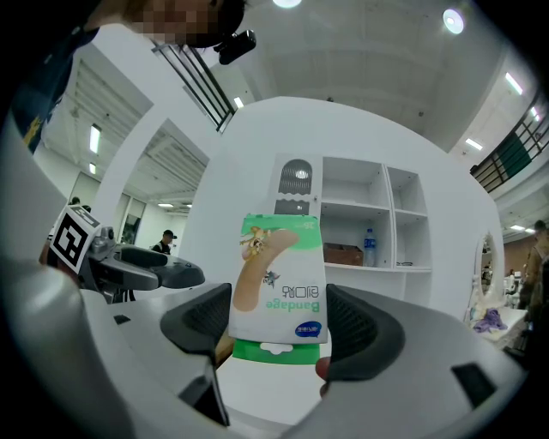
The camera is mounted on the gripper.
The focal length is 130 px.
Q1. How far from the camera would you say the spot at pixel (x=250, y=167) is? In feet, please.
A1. 4.7 feet

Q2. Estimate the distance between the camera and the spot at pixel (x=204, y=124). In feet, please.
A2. 5.3 feet

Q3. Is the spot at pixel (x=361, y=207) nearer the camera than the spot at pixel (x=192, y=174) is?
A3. yes

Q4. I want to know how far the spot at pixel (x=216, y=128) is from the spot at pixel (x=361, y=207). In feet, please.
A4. 8.9 feet

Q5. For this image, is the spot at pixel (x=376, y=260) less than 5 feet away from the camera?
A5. yes

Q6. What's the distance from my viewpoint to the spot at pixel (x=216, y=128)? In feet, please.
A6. 6.8 feet

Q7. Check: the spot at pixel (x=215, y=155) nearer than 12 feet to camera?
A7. yes

